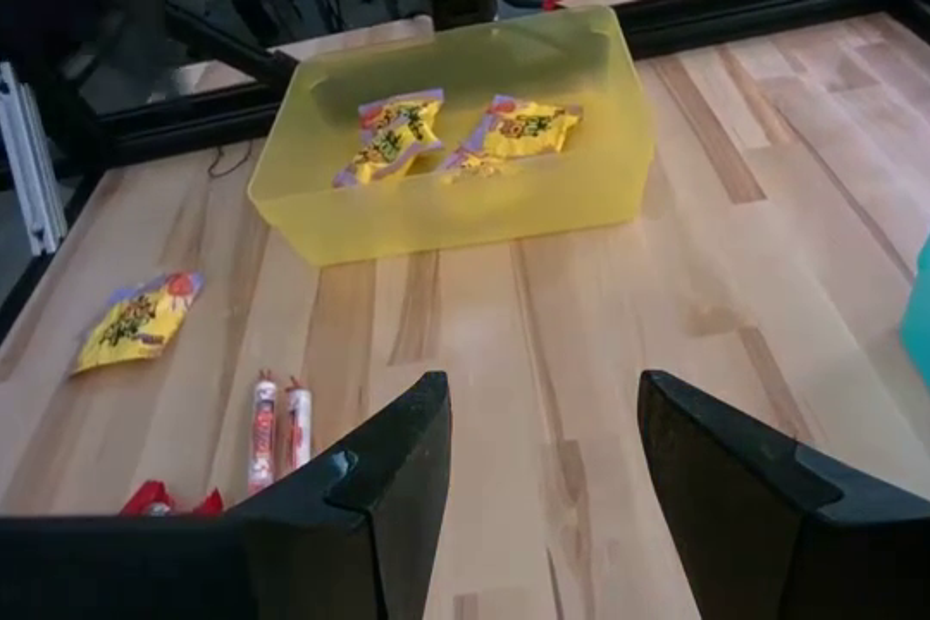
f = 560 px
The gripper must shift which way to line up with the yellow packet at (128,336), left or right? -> left
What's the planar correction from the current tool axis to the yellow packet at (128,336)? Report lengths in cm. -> 25.7 left and 9.0 down
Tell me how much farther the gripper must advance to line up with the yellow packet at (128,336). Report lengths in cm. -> 23.7
